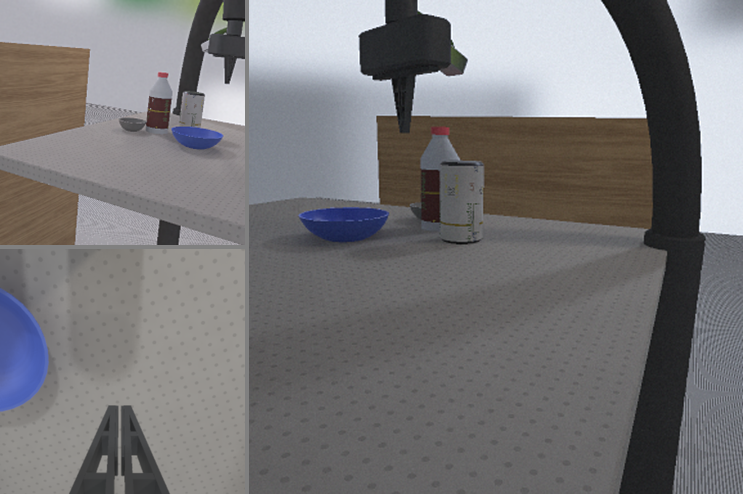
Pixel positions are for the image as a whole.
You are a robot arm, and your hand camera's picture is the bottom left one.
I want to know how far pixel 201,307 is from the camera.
~24.9 cm
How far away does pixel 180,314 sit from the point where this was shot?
~25.3 cm
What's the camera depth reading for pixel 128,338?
~26.4 cm
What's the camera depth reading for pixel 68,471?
~35.5 cm
